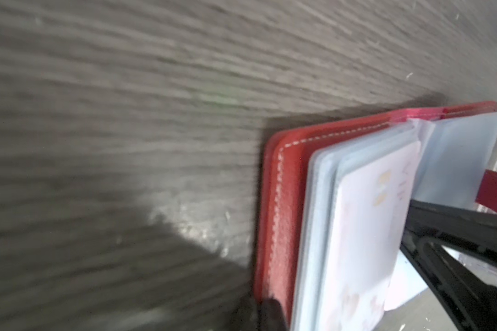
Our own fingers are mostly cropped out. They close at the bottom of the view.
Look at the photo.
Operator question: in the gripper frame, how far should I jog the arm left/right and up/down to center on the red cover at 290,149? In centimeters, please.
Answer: The gripper should go 1.0 cm to the right and 5.2 cm up.
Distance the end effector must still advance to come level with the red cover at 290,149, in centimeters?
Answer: About 0.9 cm, forward only.
